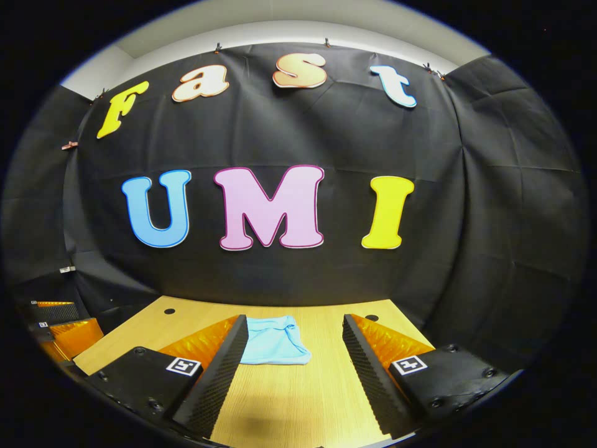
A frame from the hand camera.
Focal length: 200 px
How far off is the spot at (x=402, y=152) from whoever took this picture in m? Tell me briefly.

Estimated at 0.652 m.

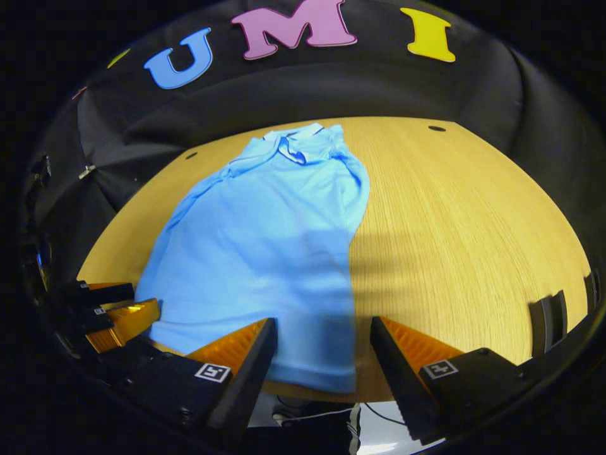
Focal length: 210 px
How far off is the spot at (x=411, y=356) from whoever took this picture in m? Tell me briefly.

Estimated at 0.075 m.

